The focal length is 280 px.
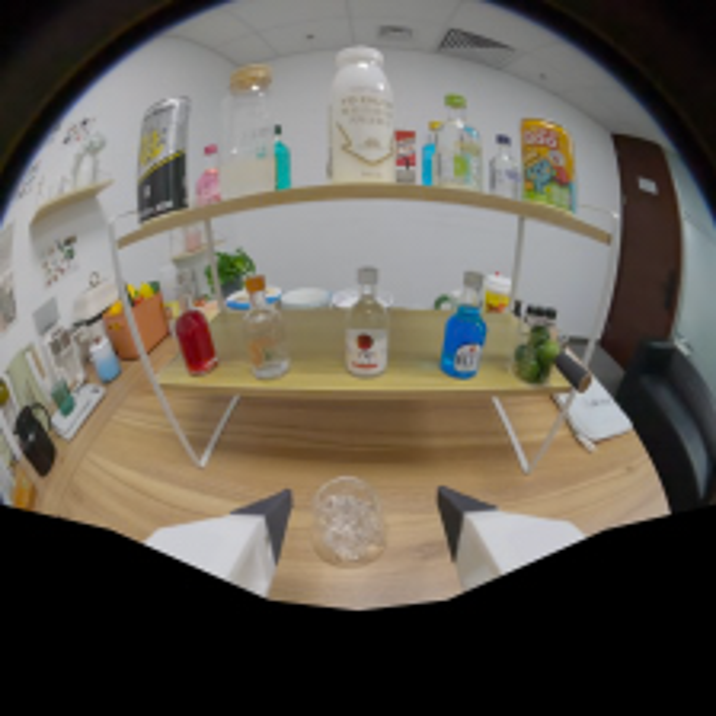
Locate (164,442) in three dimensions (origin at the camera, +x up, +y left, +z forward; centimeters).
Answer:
(-14.2, 33.1, 37.8)

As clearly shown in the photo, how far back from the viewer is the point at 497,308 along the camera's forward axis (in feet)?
2.115

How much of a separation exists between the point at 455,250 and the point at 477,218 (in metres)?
0.315

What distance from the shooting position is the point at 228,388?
25.6 cm

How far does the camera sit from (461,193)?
15.6 centimetres

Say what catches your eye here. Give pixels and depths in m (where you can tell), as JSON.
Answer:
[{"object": "dark can", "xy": [161, 158]}, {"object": "wooden table", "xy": [177, 465], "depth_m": 0.343}, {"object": "clear bottle", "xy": [266, 334]}, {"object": "red-labelled bottle", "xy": [365, 327], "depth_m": 0.235}, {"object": "red bottle", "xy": [196, 340], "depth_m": 0.252}, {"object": "green bottle", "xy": [535, 353], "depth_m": 0.231}]

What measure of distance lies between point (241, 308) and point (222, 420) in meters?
0.289

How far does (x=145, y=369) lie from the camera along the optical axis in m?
0.244

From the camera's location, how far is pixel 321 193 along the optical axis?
0.162 m

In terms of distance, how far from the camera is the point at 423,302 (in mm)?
2117

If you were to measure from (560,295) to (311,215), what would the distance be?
222.3 centimetres

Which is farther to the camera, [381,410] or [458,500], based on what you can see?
[381,410]

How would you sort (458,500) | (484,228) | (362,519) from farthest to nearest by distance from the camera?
(484,228) > (362,519) > (458,500)

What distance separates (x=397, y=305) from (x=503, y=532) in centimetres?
214.6

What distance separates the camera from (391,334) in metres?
0.341

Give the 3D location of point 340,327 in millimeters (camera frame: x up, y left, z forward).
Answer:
(42, 23, 360)

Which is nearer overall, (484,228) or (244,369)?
(244,369)

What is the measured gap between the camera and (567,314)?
2077 mm
